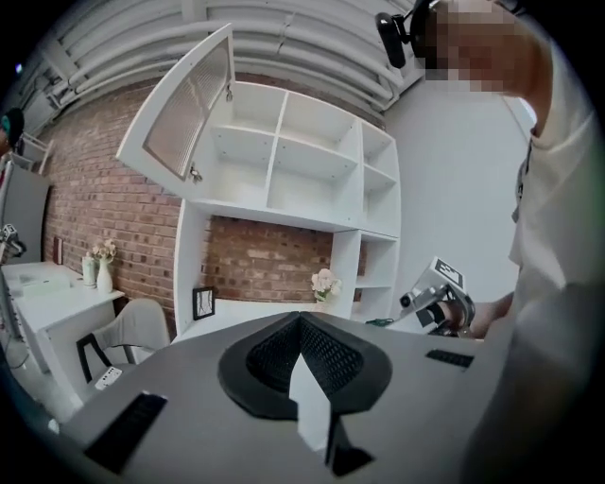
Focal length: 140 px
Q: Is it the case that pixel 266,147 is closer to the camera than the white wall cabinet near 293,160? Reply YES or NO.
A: YES.
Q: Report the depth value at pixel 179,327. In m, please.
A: 0.386m.
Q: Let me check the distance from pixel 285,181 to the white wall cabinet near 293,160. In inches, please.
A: 5.0in.
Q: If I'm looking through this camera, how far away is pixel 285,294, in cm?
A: 81.7cm.
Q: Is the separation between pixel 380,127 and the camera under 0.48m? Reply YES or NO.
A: NO.
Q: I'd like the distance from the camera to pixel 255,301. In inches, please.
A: 30.1in.
